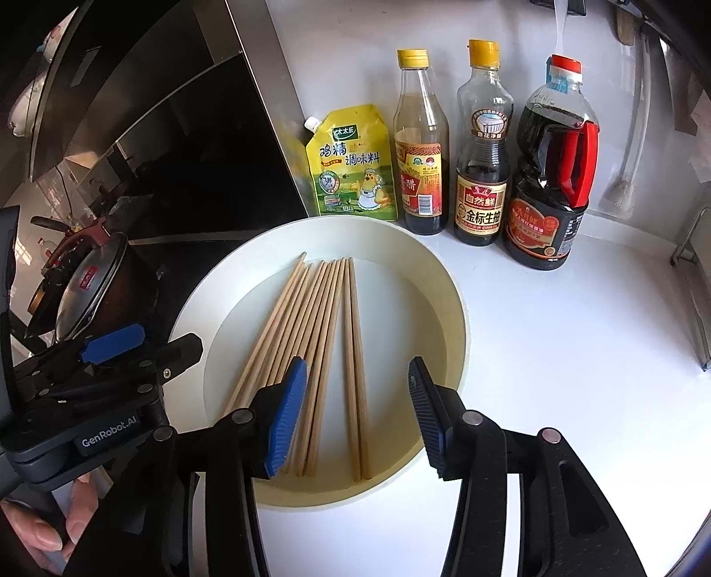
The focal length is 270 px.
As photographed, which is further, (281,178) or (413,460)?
(281,178)

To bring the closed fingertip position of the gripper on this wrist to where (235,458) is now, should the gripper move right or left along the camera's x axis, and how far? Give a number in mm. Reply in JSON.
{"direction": "left", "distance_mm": 33}

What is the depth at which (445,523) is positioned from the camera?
0.543 feet

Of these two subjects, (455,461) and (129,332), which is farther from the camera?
(129,332)

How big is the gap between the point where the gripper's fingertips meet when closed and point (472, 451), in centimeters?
7.4

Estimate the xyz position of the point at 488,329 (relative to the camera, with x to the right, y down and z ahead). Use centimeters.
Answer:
(14.0, 2.8, 26.7)

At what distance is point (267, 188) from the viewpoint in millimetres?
356

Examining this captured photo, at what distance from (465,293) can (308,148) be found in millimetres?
295

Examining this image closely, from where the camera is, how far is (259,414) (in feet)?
0.264

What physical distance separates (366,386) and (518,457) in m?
0.181

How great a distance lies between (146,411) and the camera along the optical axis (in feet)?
0.262

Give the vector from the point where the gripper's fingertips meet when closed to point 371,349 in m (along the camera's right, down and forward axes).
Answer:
(0.012, 0.007, 0.126)

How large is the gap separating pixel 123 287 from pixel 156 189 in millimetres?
310

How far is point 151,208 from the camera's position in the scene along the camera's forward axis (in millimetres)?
482

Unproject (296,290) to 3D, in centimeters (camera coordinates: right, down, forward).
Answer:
(-7.1, -1.4, 31.2)

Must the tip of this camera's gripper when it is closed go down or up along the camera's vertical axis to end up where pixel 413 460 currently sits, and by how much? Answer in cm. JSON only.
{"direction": "down", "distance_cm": 5.8}

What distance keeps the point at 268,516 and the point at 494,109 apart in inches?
17.61

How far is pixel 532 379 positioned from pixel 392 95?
0.367 m

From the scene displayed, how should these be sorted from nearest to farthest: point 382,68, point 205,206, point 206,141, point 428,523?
point 428,523
point 382,68
point 206,141
point 205,206

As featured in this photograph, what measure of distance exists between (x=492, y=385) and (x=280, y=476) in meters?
0.213

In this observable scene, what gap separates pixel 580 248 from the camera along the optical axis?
29.9 cm

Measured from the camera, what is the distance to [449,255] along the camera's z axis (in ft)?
1.106

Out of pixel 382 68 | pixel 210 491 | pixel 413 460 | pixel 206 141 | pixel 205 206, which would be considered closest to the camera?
pixel 210 491

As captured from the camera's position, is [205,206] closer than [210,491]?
No

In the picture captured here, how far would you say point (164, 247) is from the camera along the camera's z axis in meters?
0.527

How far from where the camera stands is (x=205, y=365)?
279 millimetres

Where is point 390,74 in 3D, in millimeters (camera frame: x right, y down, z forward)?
(41, -283, 249)
